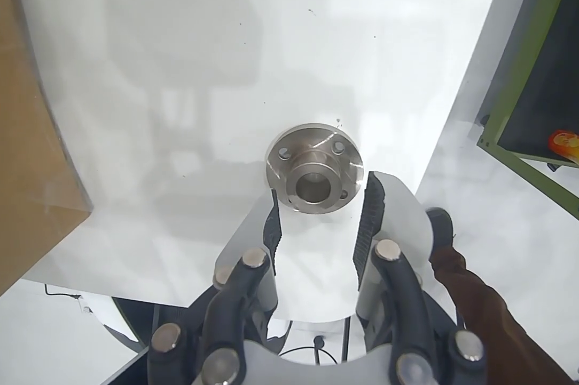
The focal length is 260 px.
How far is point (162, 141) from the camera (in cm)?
14.8
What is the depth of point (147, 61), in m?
0.125
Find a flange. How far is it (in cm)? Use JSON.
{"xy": [313, 168], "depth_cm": 13.0}
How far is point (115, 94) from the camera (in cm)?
13.4
